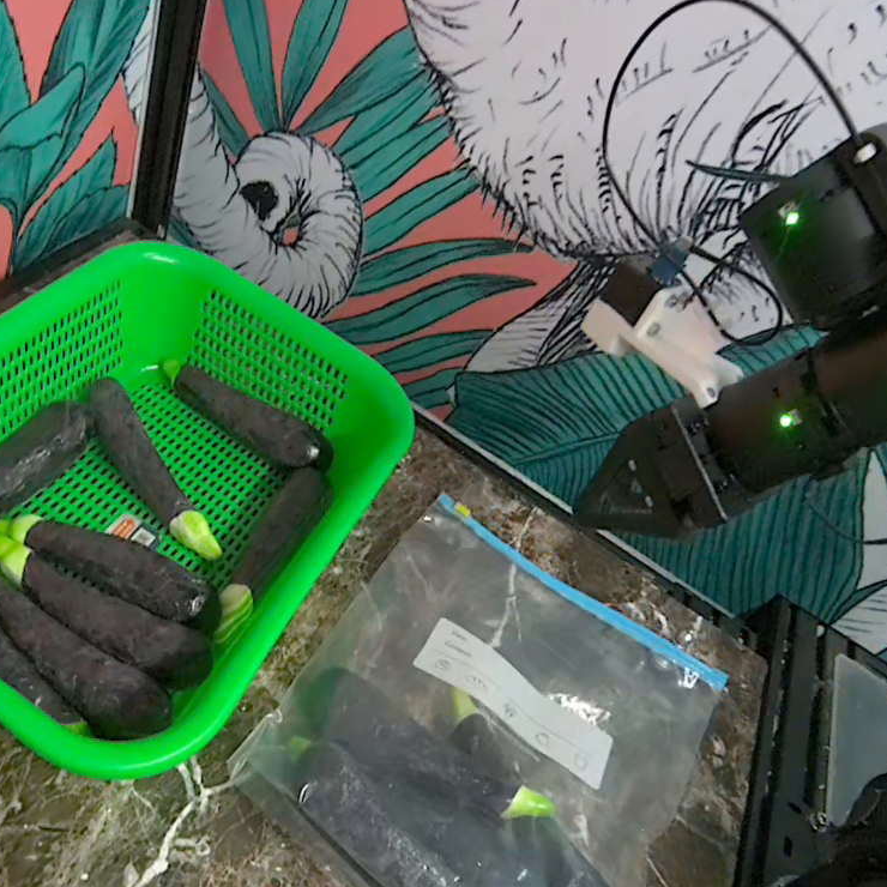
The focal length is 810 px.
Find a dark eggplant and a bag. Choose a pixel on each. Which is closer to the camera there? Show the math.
Dark eggplant: at (25, 465), depth ≈ 55.2 cm
Bag: at (472, 754), depth ≈ 49.9 cm
Comparison: 49.9 < 55.2
Closer: bag
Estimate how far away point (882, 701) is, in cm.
72.3
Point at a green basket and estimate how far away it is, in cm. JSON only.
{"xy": [152, 305], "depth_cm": 65.7}
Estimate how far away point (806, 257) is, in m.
0.349
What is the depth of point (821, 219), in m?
0.342
